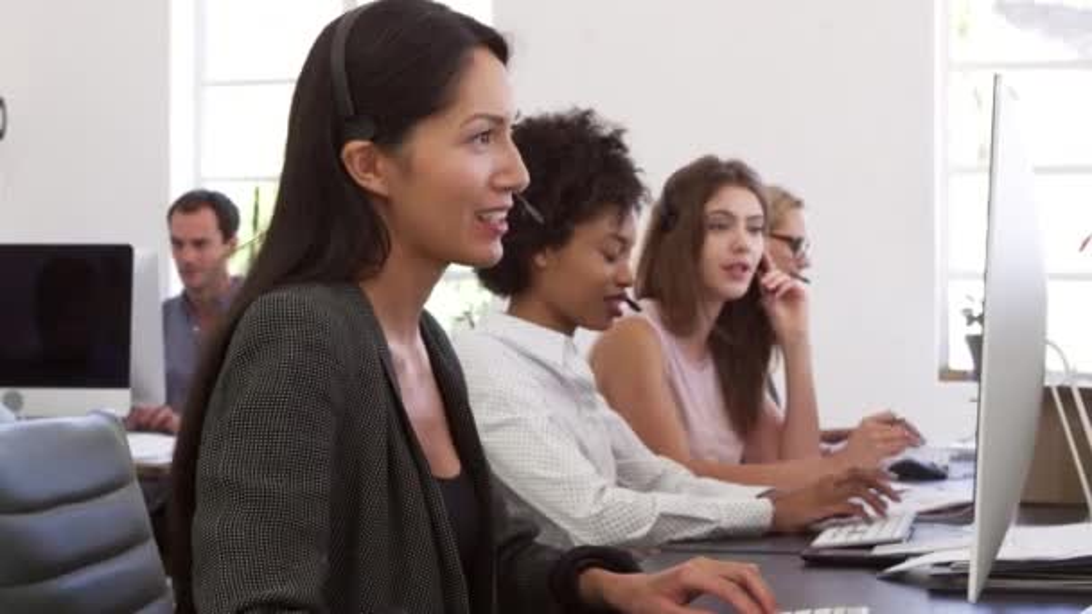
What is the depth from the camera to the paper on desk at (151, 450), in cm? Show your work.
Opposite edges: (126, 438), (175, 441)
Actual span across the view ≈ 11.4 cm
Span in the image = √((175 − 126)² + (441 − 438)²) = 49 px
Focal length ≈ 1710 px
Depth = focal length × actual span / span in the image = 1710 × 11.4 / 49 = 397.8 cm
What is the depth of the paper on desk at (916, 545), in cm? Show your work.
Opposite edges: (871, 553), (972, 540)
Actual span across the view ≈ 11.5 cm
Span in the image = √((972 − 871)² + (553 − 540)²) = 102 px
Depth = focal length × actual span / span in the image = 1710 × 11.5 / 102 = 192.8 cm
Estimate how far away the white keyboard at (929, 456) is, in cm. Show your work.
Opposite edges: (902, 454), (950, 459)
Actual span across the view ≈ 10.2 cm
Span in the image = √((950 − 902)² + (459 − 454)²) = 48 px
Depth = focal length × actual span / span in the image = 1710 × 10.2 / 48 = 363.4 cm
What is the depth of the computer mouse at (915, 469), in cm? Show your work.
Opposite edges: (888, 468), (949, 471)
Actual span across the view ≈ 11.5 cm
Span in the image = √((949 − 888)² + (471 − 468)²) = 61 px
Depth = focal length × actual span / span in the image = 1710 × 11.5 / 61 = 322.4 cm
